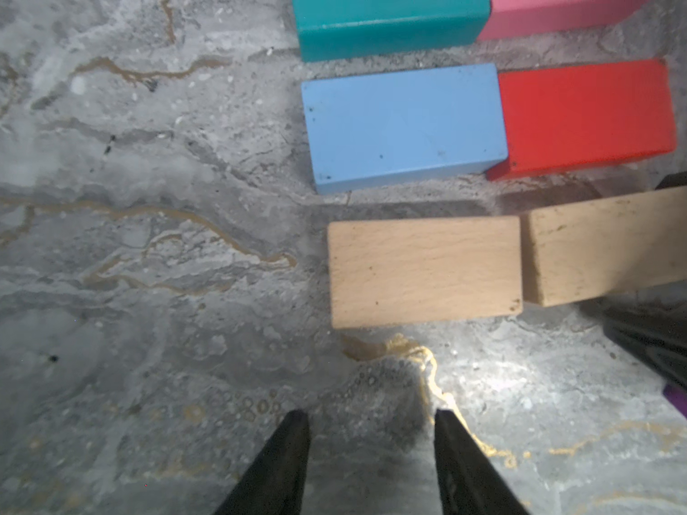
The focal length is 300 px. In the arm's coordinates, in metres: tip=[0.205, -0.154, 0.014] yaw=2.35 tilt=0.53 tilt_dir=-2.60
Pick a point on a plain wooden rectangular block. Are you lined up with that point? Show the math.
Plain wooden rectangular block: at (413, 270)
Spot straight below the gripper: (369, 417)
Offset right in the image ≈ 0.011 m
Offset up in the image ≈ 0.047 m
Image right, in the arm's axes = (cos(yaw), sin(yaw)) = (cos(2.35), sin(2.35)) = (-0.703, 0.711)
Image up, in the arm's axes = (-sin(yaw), cos(yaw)) = (-0.711, -0.703)
Move = offset right × image right + offset up × image up = 0.011 × (-0.703, 0.711) + 0.047 × (-0.711, -0.703) = (-0.041, -0.025) m
New position = tip + move = (0.205, -0.154) + (-0.041, -0.025) = (0.164, -0.179) m
Length of the move = √((-0.041)² + (-0.025)²) = 0.048 m
Lined up (within 0.02 m)? 0.048 ≥ 0.02, so no
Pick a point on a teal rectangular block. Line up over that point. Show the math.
Teal rectangular block: at (344, 29)
Spot straight below the gripper: (369, 417)
Offset right in the image ≈ -0.010 m
Offset up in the image ≈ 0.112 m
Image right, in the arm's axes = (cos(yaw), sin(yaw)) = (cos(2.35), sin(2.35)) = (-0.703, 0.711)
Image up, in the arm's axes = (-sin(yaw), cos(yaw)) = (-0.711, -0.703)
Move = offset right × image right + offset up × image up = -0.010 × (-0.703, 0.711) + 0.112 × (-0.711, -0.703) = (-0.073, -0.086) m
New position = tip + move = (0.205, -0.154) + (-0.073, -0.086) = (0.132, -0.240) m
Length of the move = √((-0.073)² + (-0.086)²) = 0.113 m
Already lined up (within 0.02 m)? 0.113 ≥ 0.02, so no
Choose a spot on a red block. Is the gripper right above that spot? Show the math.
Red block: at (585, 116)
Spot straight below the gripper: (369, 417)
Offset right in the image ≈ 0.067 m
Offset up in the image ≈ 0.092 m
Image right, in the arm's axes = (cos(yaw), sin(yaw)) = (cos(2.35), sin(2.35)) = (-0.703, 0.711)
Image up, in the arm's axes = (-sin(yaw), cos(yaw)) = (-0.711, -0.703)
Move = offset right × image right + offset up × image up = 0.067 × (-0.703, 0.711) + 0.092 × (-0.711, -0.703) = (-0.113, -0.017) m
New position = tip + move = (0.205, -0.154) + (-0.113, -0.017) = (0.092, -0.171) m
Length of the move = √((-0.113)² + (-0.017)²) = 0.114 m
Lined up (within 0.02 m)? 0.114 ≥ 0.02, so no
